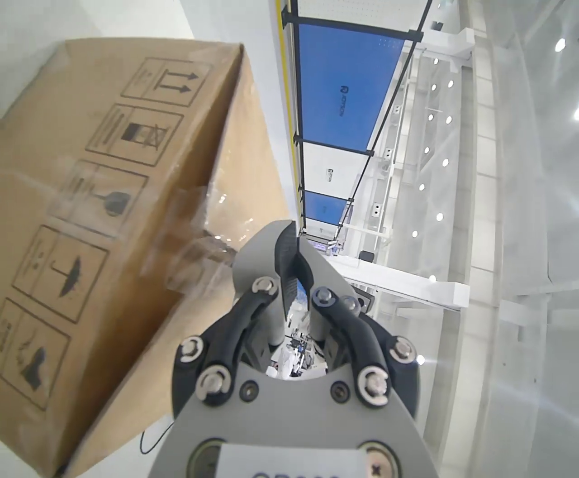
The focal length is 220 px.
Need to know how much deeper the point at <403, 186> is than the point at <310, 137>. In m, please. Number only. -> 3.20
Need to know how much deeper the point at <509, 446> is than the point at <194, 460>. In m, please. Number only. -> 3.07
Need to know how much deeper the point at <514, 278> is than the point at <209, 158>. In m, please. Number only. -> 3.70
Tell me the distance from the viewpoint to the point at <60, 346>. In m, please. Number only. -> 0.08
distance from the point at <209, 158> to the point at <310, 137>, in m? Number only. -> 3.29
